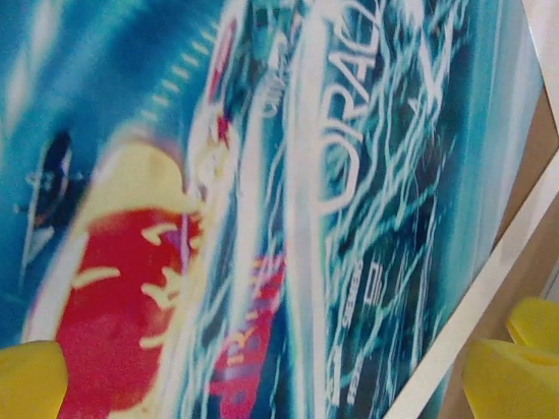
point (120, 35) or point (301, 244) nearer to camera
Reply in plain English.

Pretty sure it's point (120, 35).

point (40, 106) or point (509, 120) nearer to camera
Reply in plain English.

Pretty sure it's point (40, 106).

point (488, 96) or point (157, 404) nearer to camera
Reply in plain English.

Pretty sure it's point (157, 404).

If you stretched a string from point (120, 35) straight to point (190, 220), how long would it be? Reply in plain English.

About 2.3 inches, straight-line.

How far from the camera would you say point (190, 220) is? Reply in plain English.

Roughly 5.1 inches.

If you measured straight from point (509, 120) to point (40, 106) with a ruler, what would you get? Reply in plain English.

Around 9.1 inches, point to point.

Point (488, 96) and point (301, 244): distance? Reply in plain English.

I get 5.4 inches.

